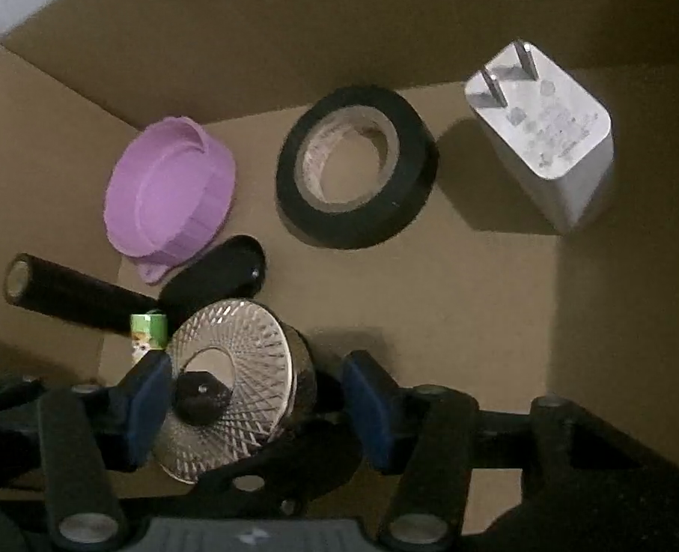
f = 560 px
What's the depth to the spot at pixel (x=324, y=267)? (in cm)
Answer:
23.4
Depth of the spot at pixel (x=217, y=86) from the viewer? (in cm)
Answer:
25.0
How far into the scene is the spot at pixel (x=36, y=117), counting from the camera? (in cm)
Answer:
24.2
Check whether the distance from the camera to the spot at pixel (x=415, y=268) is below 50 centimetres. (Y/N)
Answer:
Y
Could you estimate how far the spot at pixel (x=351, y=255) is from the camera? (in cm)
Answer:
23.0
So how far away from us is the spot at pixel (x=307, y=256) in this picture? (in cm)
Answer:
24.0
